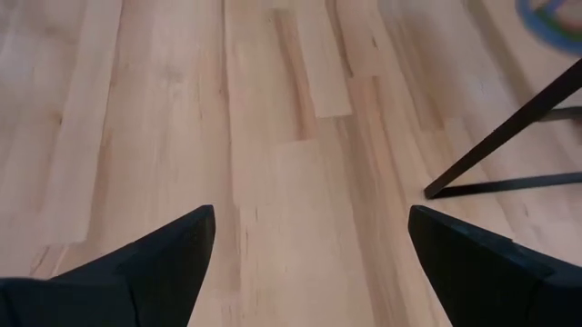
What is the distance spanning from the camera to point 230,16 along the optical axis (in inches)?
15.22

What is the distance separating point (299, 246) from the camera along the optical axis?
27.0 centimetres

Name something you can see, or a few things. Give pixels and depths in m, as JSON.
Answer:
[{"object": "table", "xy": [300, 182], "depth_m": 0.295}]

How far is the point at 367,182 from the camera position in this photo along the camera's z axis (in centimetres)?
29.5

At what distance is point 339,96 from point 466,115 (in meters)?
0.142

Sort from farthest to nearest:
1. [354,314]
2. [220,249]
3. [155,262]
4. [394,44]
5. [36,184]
[394,44] → [36,184] → [220,249] → [354,314] → [155,262]

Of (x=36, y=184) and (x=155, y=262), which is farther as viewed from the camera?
(x=36, y=184)

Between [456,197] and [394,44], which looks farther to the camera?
[394,44]

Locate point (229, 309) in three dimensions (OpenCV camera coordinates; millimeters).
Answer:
(-51, 121, 249)

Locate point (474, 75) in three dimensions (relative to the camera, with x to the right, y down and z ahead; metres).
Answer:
(0.220, -0.107, 0.350)

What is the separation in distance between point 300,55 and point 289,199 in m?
0.182

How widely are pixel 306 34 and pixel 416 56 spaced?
14.0 centimetres

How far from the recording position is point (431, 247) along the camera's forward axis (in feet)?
0.305

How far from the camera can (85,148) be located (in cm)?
30.9

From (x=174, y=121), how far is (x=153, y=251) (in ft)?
0.914

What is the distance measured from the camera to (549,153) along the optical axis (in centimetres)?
30.9

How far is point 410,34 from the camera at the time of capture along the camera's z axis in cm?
37.6

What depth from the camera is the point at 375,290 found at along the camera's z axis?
25.6 centimetres
